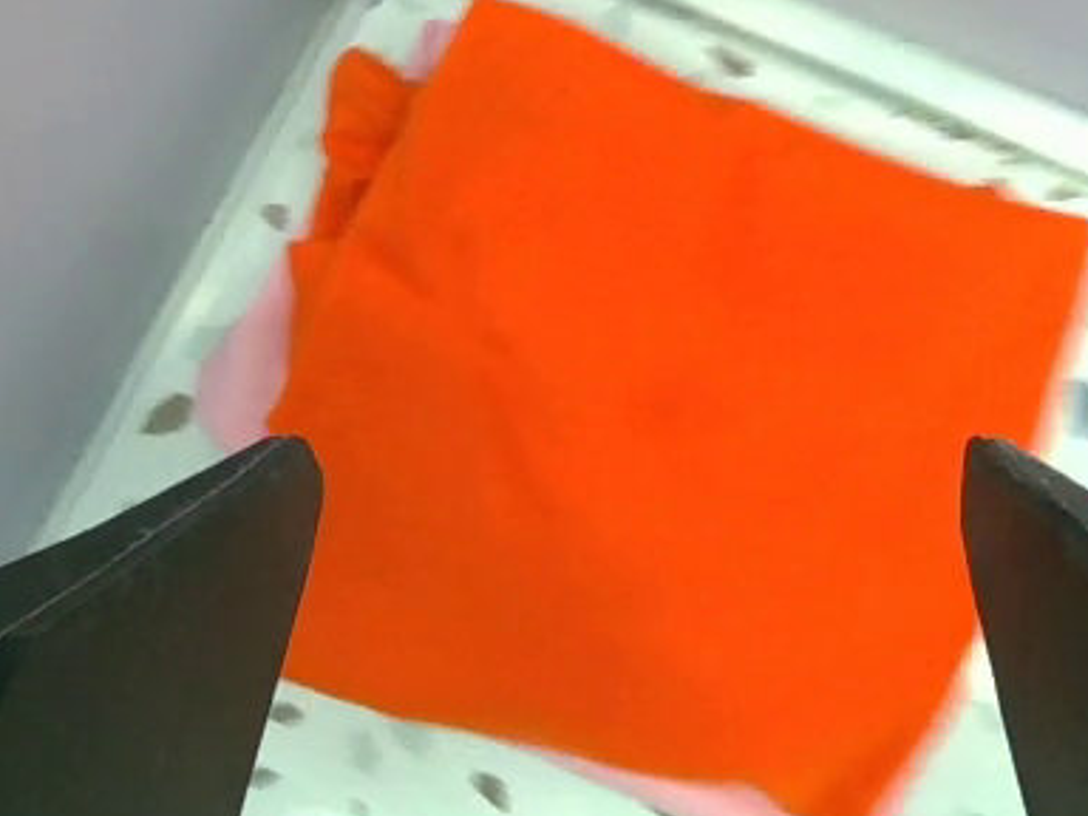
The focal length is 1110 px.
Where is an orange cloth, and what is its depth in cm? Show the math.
Location: (650, 366)
Opposite edges: (533, 744), (734, 100)
Apparent size = √((734 - 533)² + (744 - 100)²) = 675 px
Physical size ≈ 21.7 cm
Depth = focal length · physical size / apparent size = 1110 · 21.7 / 675 = 35.7 cm
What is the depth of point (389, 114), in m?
0.369
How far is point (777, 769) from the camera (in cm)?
33.5
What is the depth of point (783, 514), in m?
0.354
